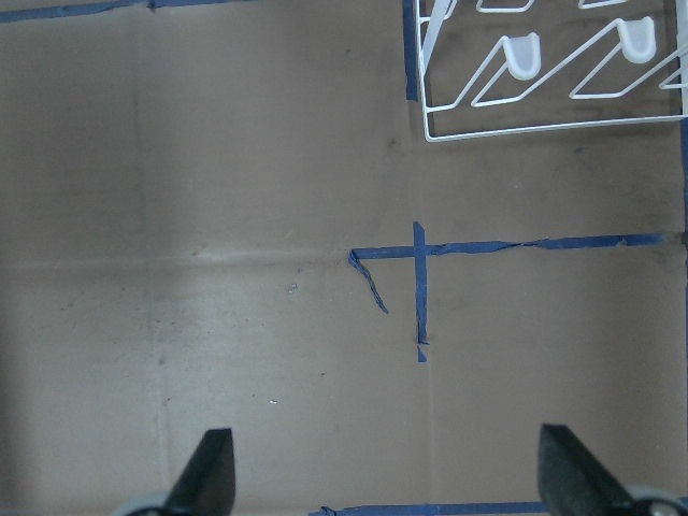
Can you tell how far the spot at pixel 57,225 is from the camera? About 469 mm from the camera.
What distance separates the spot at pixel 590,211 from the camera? 444 mm, roughly.
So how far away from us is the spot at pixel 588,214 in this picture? I'd estimate 444 mm.
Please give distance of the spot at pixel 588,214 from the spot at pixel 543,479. Roughly 356 mm.
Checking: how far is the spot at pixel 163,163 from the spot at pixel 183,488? Approximately 397 mm.
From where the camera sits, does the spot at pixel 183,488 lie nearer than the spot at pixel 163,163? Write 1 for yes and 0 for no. 1
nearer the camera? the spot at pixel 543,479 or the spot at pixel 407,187 The spot at pixel 543,479 is nearer.
